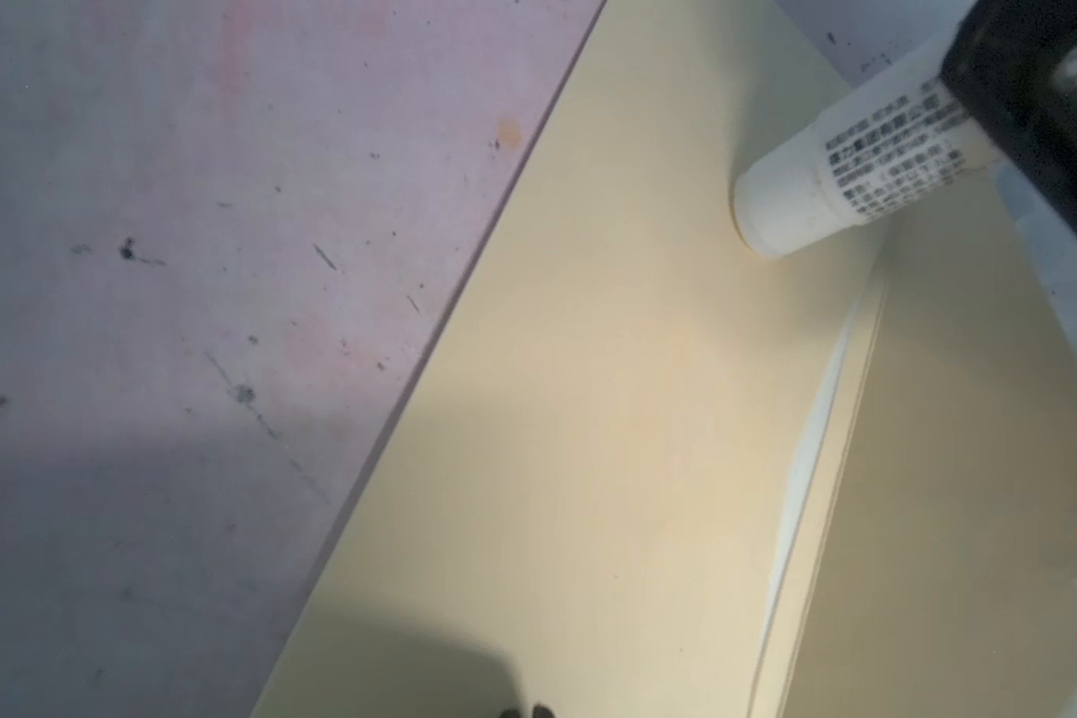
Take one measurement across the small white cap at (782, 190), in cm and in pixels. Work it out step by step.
Physical size ≈ 2.2 cm
Edges: (766, 155), (806, 244)
Size in pixels = √((806 − 766)² + (244 − 155)²) = 98 px
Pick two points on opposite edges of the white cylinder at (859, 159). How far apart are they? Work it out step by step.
Physical size ≈ 2.4 cm
Edges: (833, 104), (886, 213)
Size in pixels = √((886 − 833)² + (213 − 104)²) = 121 px
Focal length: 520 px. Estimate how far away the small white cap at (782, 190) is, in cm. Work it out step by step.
Distance = focal length × physical size / size in pixels = 520 × 2.2 / 98 = 11.7 cm
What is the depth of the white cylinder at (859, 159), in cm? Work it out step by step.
Distance = focal length × physical size / size in pixels = 520 × 2.4 / 121 = 10.3 cm
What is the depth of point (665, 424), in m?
0.12
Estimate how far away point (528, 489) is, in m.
0.10
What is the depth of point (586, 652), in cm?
10.6
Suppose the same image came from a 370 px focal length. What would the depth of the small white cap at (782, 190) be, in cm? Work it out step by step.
Distance = focal length × physical size / size in pixels = 370 × 2.2 / 98 = 8.3 cm
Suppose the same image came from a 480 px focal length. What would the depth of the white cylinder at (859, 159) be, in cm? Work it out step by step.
Distance = focal length × physical size / size in pixels = 480 × 2.4 / 121 = 9.5 cm
